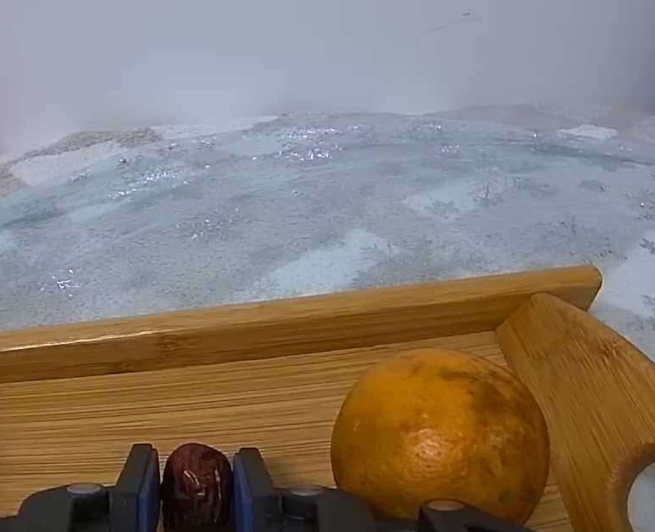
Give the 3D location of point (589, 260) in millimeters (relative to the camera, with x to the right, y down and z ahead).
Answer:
(126, -4, 285)

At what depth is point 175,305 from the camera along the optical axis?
0.889ft

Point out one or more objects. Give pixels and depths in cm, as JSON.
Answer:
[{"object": "orange", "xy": [441, 436], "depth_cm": 12.9}]

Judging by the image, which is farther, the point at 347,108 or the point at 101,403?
the point at 347,108

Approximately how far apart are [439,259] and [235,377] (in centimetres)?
12.3

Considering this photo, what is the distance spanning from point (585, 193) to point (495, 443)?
10.37 inches

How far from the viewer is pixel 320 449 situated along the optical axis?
18.3 centimetres

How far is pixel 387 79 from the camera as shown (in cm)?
55.9

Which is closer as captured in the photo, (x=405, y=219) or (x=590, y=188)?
(x=405, y=219)

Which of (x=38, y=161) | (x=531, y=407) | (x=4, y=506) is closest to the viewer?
(x=531, y=407)

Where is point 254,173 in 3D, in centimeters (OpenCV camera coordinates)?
(-4.4, -5.8, 38.8)

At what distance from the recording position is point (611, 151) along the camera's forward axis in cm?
41.2

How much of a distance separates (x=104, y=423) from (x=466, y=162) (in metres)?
0.280

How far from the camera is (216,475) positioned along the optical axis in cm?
13.0

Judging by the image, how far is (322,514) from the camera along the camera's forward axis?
3.59 inches

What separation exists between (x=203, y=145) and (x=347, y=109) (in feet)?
0.602

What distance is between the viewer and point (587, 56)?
0.561 m

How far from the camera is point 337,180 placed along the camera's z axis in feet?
1.221
